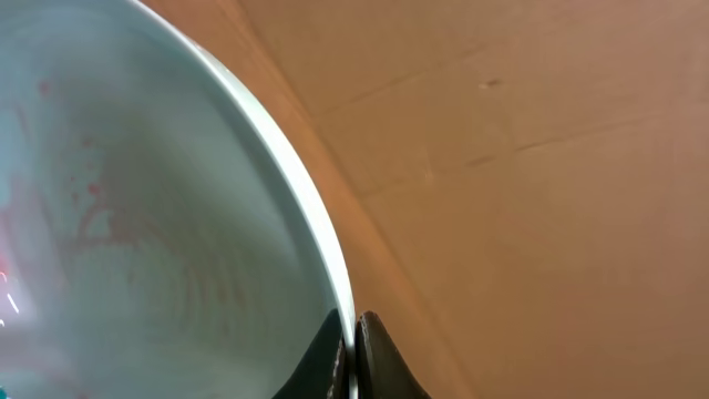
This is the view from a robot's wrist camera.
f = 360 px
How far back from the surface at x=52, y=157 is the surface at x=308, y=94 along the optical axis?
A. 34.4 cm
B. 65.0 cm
A. 34.4 cm
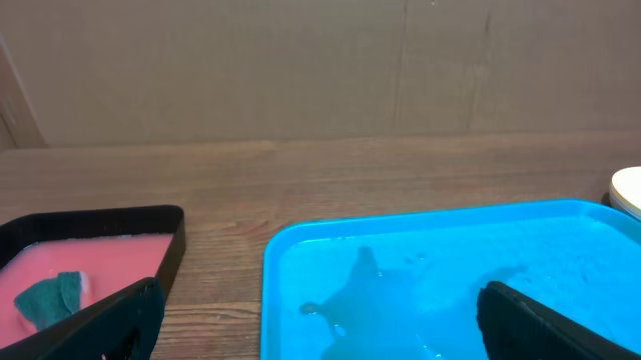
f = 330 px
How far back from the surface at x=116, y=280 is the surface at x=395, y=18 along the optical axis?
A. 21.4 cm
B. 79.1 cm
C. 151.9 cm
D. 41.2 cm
A. 21.4 cm
